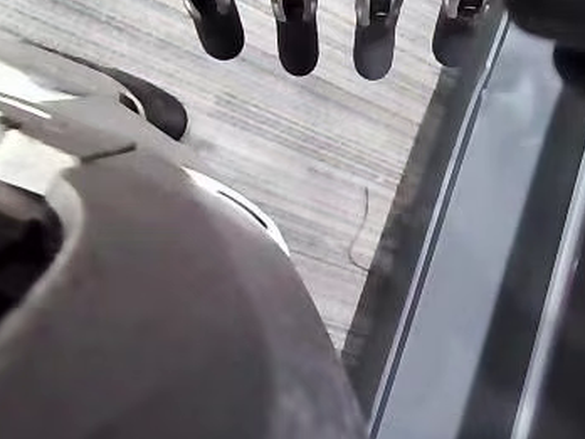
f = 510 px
**am i right that the point at (81, 219) is further from camera than the point at (266, 47)**
Nope

**The point at (278, 370): less than 2 inches from camera?**
Nope

**camera to the point at (569, 389) distance pls
Reply in plain English.**
Roughly 23.6 inches from the viewpoint.

**Can you tell if the point at (79, 330) is closer to the camera than the point at (31, 184)?**
Yep

**Is the point at (256, 417) less than 2 inches from the camera?**
Nope

